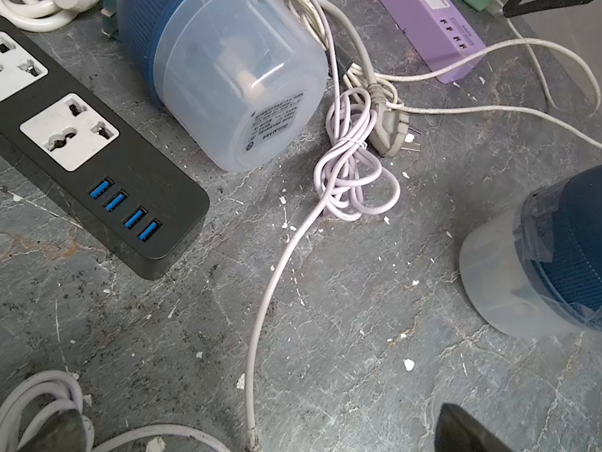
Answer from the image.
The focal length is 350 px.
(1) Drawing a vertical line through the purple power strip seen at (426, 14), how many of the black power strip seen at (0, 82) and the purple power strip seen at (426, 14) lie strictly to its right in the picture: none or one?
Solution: none
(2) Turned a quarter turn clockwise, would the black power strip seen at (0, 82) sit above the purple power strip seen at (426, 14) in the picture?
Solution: yes
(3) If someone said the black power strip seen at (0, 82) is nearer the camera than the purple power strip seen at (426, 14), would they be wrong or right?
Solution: right
